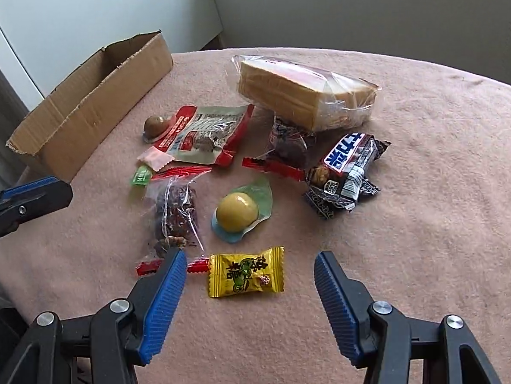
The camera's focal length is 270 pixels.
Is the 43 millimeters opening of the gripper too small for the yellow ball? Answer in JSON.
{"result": false}
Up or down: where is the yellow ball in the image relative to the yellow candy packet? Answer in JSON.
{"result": "up"}
